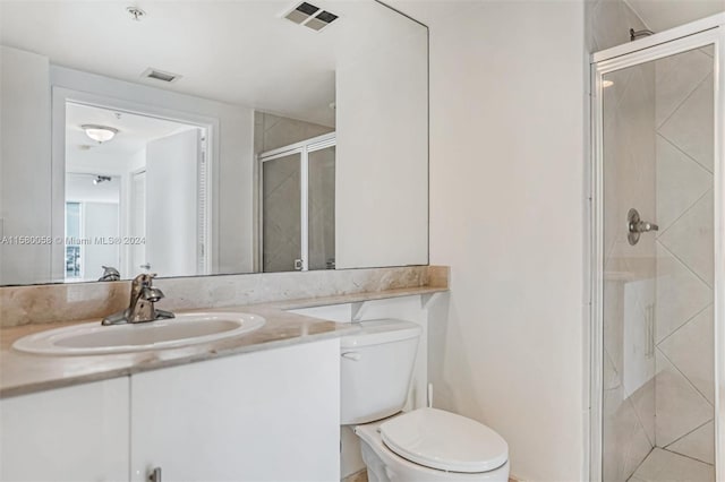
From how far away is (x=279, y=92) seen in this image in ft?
6.02

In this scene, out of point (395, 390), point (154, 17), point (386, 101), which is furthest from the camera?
point (386, 101)

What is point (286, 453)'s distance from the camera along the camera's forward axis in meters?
1.07

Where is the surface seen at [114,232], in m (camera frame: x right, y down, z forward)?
(-0.77, -0.03, 1.40)

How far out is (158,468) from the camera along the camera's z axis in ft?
2.86

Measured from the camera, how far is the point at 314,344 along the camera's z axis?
111cm

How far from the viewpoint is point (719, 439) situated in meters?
1.53

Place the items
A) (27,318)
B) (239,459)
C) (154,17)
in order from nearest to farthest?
(239,459)
(27,318)
(154,17)

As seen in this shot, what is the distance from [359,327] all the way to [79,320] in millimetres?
904

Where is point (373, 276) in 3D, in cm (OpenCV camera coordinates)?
(5, 16, 205)

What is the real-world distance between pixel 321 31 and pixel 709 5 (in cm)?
178

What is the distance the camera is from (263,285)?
5.55ft

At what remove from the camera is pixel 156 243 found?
148 centimetres

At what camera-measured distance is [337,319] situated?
1840 millimetres

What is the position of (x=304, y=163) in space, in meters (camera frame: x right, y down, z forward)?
(-0.25, -0.33, 1.90)

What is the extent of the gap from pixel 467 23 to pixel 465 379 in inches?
65.1

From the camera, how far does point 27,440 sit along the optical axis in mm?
746

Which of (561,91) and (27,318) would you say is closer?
(27,318)

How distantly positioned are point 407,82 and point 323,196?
2.48 ft

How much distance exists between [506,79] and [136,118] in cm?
146

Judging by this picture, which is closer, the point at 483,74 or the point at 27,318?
the point at 27,318

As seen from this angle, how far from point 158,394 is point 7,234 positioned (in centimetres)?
74

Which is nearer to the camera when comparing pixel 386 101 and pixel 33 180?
pixel 33 180
